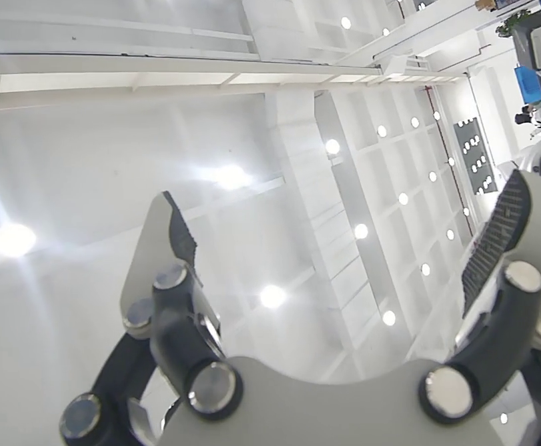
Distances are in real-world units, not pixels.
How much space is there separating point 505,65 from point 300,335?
24.041 feet

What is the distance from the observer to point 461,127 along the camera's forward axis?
24.886ft

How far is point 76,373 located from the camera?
4.270 m

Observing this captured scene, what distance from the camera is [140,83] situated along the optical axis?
439.7 cm

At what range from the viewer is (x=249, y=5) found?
213.16 inches

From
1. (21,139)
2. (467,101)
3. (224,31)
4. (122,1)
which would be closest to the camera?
(21,139)

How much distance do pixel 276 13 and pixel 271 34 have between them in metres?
0.507

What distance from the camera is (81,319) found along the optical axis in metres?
4.322

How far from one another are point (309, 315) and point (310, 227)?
5.400 feet

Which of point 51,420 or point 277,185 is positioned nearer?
point 51,420

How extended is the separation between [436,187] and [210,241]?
6.484m

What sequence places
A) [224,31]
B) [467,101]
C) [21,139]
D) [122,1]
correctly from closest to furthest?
[21,139] < [122,1] < [224,31] < [467,101]

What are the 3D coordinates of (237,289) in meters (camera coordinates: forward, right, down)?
(5.470, -0.470, 1.027)

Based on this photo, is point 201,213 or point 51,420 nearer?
point 51,420

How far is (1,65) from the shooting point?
3.435m

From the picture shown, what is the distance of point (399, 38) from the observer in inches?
245.19

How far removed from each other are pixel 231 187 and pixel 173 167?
0.982 meters

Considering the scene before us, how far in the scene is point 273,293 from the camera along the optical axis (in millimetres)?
5805

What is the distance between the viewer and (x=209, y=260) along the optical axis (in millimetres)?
5234

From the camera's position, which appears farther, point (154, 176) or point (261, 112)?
point (261, 112)

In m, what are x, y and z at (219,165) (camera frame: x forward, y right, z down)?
(5.378, -0.806, -0.982)

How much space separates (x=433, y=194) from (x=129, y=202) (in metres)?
7.375

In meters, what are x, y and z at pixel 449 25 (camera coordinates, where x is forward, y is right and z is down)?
(5.362, 3.574, -3.950)
